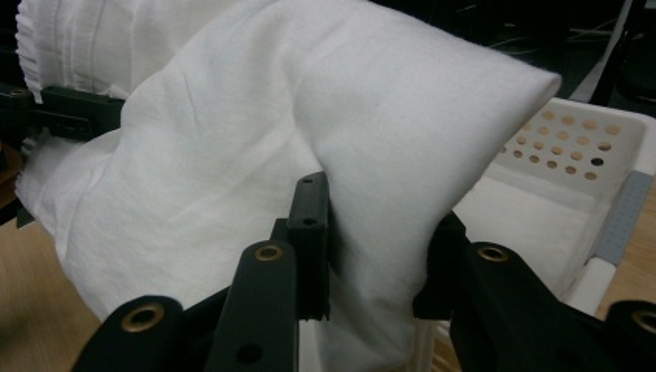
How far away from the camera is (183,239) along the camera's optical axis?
0.402 ft

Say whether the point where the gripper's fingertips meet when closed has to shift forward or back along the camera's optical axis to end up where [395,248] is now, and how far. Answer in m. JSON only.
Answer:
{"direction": "back", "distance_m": 0.031}

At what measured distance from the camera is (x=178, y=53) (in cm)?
15.6

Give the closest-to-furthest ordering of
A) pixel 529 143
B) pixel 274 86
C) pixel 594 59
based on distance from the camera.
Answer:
pixel 274 86 < pixel 529 143 < pixel 594 59

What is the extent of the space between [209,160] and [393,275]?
0.278 feet

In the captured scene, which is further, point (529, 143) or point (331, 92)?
point (529, 143)

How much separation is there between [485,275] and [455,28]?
5.966 feet

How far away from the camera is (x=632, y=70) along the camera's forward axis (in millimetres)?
724

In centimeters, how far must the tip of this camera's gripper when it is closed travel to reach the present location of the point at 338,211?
2.1

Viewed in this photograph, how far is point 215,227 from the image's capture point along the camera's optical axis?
0.122 meters

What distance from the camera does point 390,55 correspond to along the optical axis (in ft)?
0.290

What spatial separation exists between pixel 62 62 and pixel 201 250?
12.1 centimetres

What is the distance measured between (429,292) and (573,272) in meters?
0.224

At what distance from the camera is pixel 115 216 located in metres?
0.134

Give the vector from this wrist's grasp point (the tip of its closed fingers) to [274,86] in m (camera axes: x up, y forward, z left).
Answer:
(0.042, 0.009, 0.028)

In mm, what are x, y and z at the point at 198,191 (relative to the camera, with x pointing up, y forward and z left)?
(-2, 129, 49)

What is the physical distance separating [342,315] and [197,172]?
79 mm

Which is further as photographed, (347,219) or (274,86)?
(274,86)

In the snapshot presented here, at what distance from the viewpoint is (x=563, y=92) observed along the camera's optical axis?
1.429 metres

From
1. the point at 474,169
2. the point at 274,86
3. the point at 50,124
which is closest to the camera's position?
the point at 474,169

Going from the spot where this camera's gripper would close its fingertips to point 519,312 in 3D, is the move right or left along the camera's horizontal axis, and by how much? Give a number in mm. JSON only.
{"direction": "right", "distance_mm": 23}

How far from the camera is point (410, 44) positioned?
87 millimetres

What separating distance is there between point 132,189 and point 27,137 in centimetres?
8.1

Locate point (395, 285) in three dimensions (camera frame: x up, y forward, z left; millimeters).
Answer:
(-25, 82, -17)

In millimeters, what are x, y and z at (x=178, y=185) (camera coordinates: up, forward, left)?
(0, 132, 58)

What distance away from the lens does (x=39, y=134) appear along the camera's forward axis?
169 mm

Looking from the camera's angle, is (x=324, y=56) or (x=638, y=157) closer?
(x=324, y=56)
